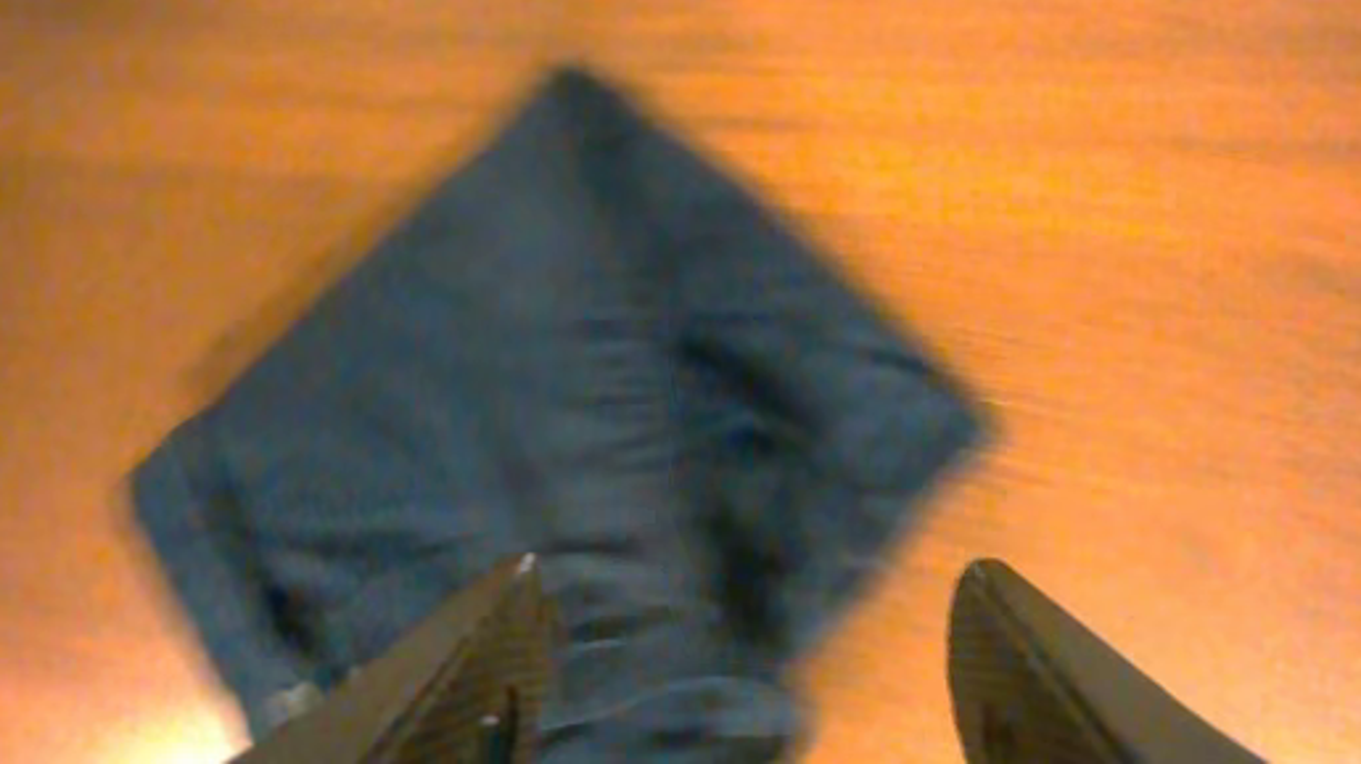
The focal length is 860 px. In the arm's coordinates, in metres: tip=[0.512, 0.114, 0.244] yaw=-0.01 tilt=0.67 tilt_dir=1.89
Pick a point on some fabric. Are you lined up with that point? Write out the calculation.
Fabric: pixel (590, 384)
Going straight down, the gripper lands at: (904, 504)
Gap right in the picture ~ -0.127 m
Gap up in the picture ~ 0.047 m
Picture right, in the arm's axes = (cos(yaw), sin(yaw)) = (cos(-0.01), sin(-0.01)) = (1.000, -0.010)
Picture up, in the arm's axes = (-sin(yaw), cos(yaw)) = (0.010, 1.000)
Move = gap right * picture right + gap up * picture up = -0.127 * (1.000, -0.010) + 0.047 * (0.010, 1.000) = (-0.127, 0.048) m
Target = tip + move = (0.512, 0.114) + (-0.127, 0.048) = (0.385, 0.162) m
Length of the move = sqrt((-0.127)**2 + 0.048**2) = 0.136 m
Lined up (within 0.02 m)? 0.136 >= 0.02, so no
